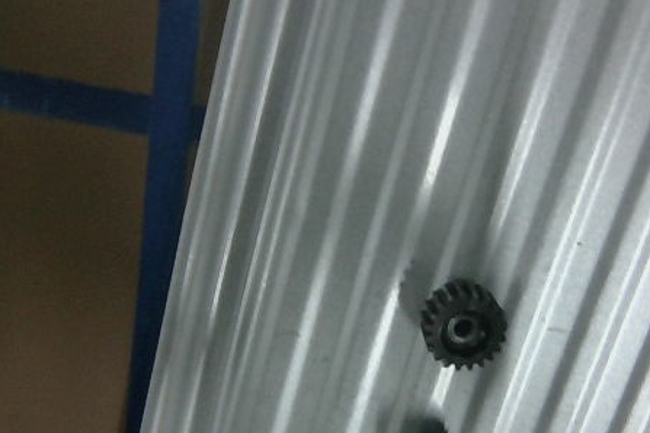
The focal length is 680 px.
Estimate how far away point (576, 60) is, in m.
0.164
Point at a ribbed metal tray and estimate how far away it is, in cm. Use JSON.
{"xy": [604, 122], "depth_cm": 16.8}
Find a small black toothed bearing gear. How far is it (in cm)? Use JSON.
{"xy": [463, 317], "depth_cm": 17.1}
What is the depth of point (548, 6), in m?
0.160
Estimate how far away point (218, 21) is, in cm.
16.2
